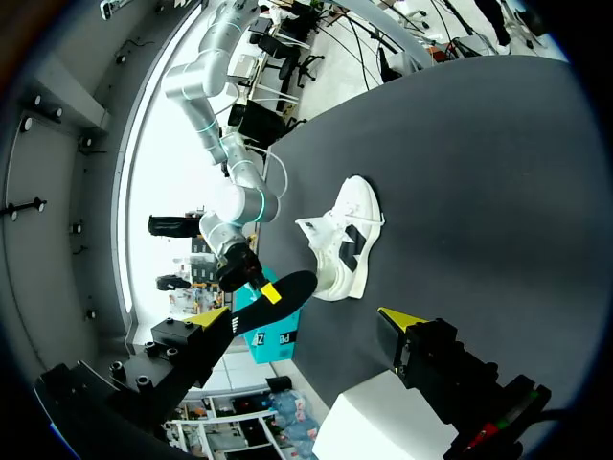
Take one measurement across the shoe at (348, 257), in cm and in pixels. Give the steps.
Real size ~ 22.6 cm
Endpoints: (336, 202), (358, 298)
Size in pixels = sqrt((358 - 336)**2 + (298 - 202)**2) = 98 px
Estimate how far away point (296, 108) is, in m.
2.719
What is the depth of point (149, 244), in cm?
269.7
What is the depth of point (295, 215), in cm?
78.2
